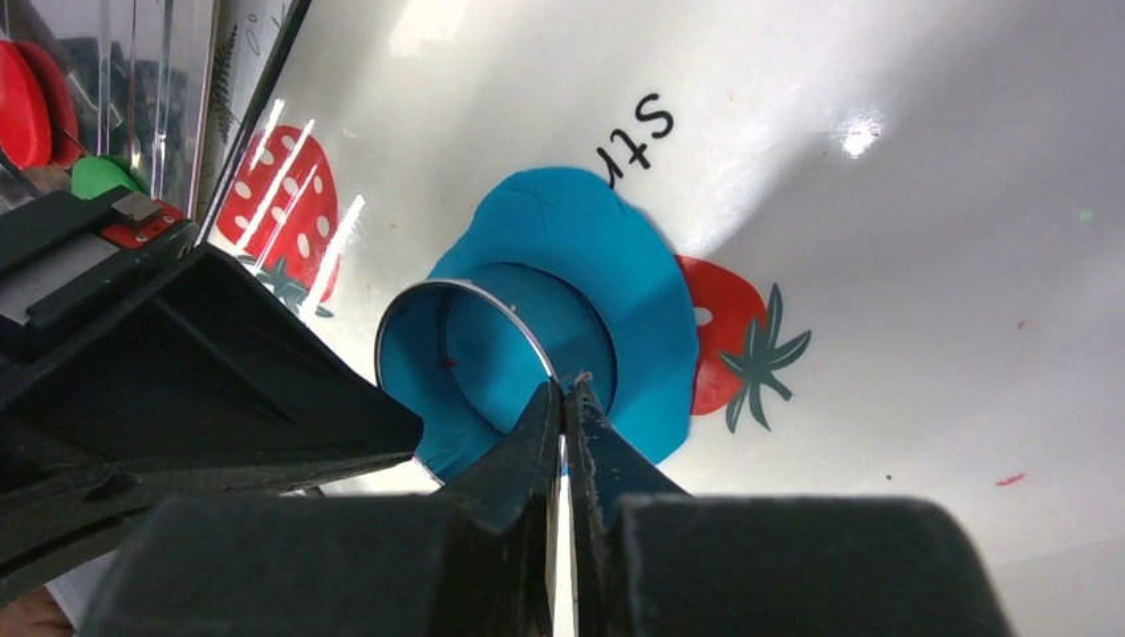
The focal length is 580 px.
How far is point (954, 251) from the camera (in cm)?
12.2
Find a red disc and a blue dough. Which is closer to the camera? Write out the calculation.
Red disc: pixel (44, 69), depth: about 29.6 cm
Blue dough: pixel (552, 224), depth: about 16.6 cm
Depths: 16.6 < 29.6
Closer to the camera: blue dough
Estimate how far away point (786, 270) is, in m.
0.141
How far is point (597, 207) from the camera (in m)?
0.159
